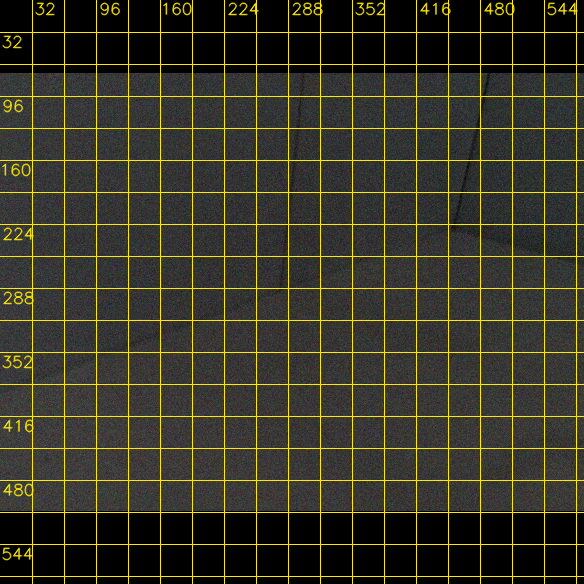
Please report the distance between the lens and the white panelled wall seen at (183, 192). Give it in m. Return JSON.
{"value_m": 0.400}
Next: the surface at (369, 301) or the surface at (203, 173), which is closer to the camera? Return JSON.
{"value": "surface at (203, 173)"}
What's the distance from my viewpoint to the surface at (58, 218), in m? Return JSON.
{"value_m": 0.334}
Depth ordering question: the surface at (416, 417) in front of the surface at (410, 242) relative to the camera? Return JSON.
{"value": true}
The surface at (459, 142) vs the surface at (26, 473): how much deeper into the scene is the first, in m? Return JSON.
{"value_m": 0.395}
